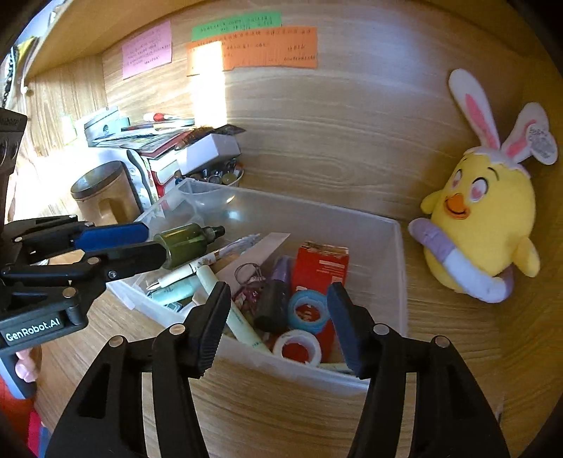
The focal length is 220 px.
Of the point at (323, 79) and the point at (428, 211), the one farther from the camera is the point at (428, 211).
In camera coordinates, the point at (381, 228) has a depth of 0.206 m.
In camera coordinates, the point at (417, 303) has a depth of 0.204 m.
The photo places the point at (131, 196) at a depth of 0.261 m.
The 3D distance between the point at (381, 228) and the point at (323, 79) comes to 0.203 m.
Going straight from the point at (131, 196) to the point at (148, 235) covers 0.165 m.
